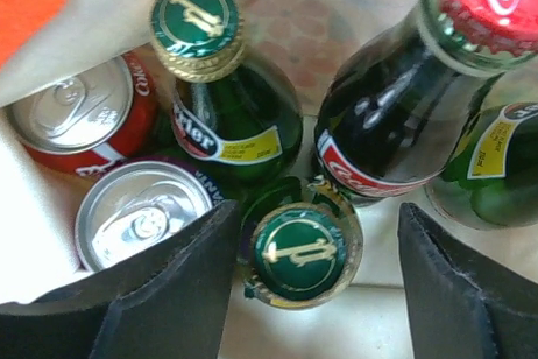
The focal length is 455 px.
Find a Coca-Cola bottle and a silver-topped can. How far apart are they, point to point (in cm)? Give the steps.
Coca-Cola bottle: at (434, 75), depth ≈ 10.6 cm
Silver-topped can: at (144, 214), depth ≈ 18.5 cm
Difference across the image ≈ 11.1 cm
Depth difference = 18.5 − 10.6 = 7.9 cm
Straight-line distance = √(difference across the image² + depth difference²) = √(11.1² + 7.9²) = 13.6 cm
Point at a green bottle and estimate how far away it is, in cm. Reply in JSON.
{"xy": [301, 253], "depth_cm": 12.2}
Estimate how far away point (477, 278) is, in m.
0.085
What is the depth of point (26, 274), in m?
0.179
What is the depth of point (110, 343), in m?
0.065
